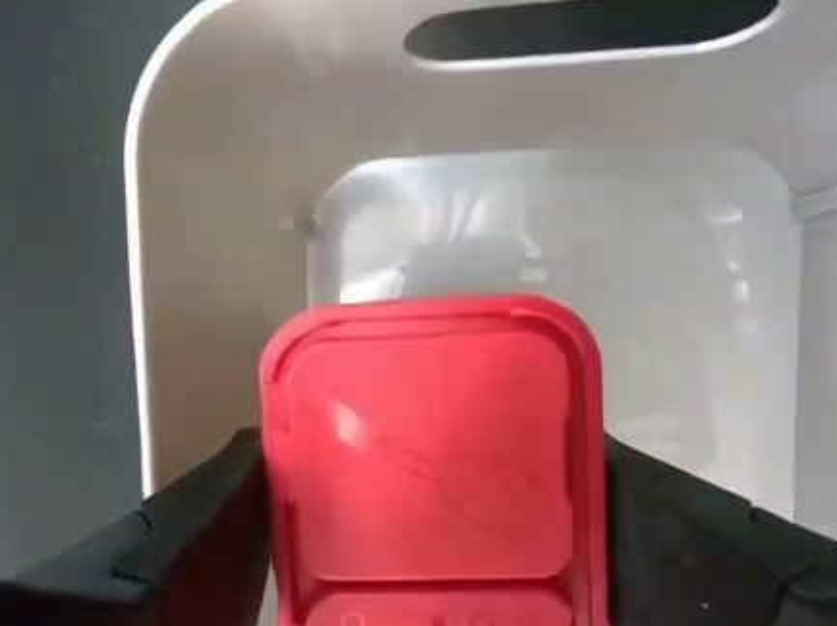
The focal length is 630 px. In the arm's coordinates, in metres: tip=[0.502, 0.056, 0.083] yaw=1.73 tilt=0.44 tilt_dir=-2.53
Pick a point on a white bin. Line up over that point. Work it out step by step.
White bin: pixel (706, 174)
Where the gripper would land: (419, 460)
Gap right in the picture: about 0.066 m
Gap up in the picture: about 0.065 m
Picture right, in the arm's axes = (cos(yaw), sin(yaw)) = (cos(1.73), sin(1.73)) = (-0.159, 0.987)
Picture up, in the arm's axes = (-sin(yaw), cos(yaw)) = (-0.987, -0.159)
Move = gap right * picture right + gap up * picture up = 0.066 * (-0.159, 0.987) + 0.065 * (-0.987, -0.159) = (-0.075, 0.055) m
Target = tip + move = (0.502, 0.056) + (-0.075, 0.055) = (0.427, 0.111) m
Distance to move = sqrt((-0.075)^2 + 0.055^2) = 0.093 m
Already lined up (within 0.02 m)? 0.093 >= 0.02, so no
